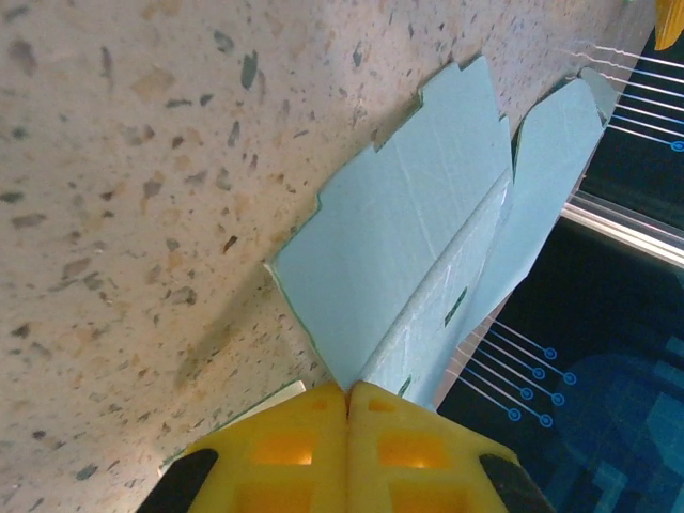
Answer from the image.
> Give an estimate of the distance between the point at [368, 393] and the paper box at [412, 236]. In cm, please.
About 5.5cm, straight-line.
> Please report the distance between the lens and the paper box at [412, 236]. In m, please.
I'd estimate 0.125m.
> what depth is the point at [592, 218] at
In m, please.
Approximately 0.695m.
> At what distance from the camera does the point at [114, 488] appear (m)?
About 0.082m from the camera.
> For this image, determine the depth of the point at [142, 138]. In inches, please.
Roughly 2.1in from the viewpoint.
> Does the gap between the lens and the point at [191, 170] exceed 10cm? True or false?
false
